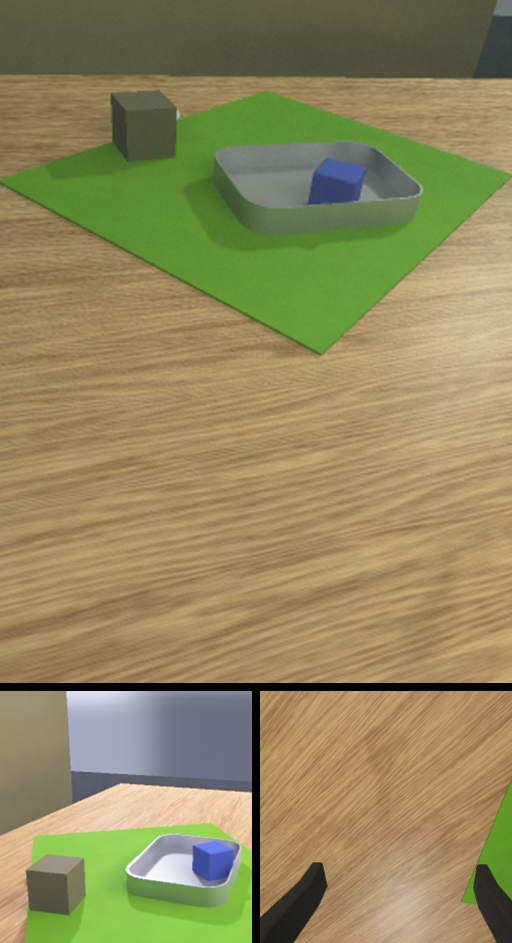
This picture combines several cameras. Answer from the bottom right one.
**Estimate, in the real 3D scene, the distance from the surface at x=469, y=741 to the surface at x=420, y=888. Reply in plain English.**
As the crow flies, the surface at x=469, y=741 to the surface at x=420, y=888 is 9 inches.

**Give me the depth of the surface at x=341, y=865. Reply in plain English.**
The distance from the camera to the surface at x=341, y=865 is 15 inches.

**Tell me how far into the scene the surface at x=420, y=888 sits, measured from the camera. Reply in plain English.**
Looking through the camera, the surface at x=420, y=888 is about 15 inches away.

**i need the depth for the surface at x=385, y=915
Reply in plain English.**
The range from the camera to the surface at x=385, y=915 is 16 inches.

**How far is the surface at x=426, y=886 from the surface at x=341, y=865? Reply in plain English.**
The vector from the surface at x=426, y=886 to the surface at x=341, y=865 has a length of 5 inches.

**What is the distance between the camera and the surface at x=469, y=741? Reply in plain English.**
As far as I can tell, the surface at x=469, y=741 is 11 inches from the camera.

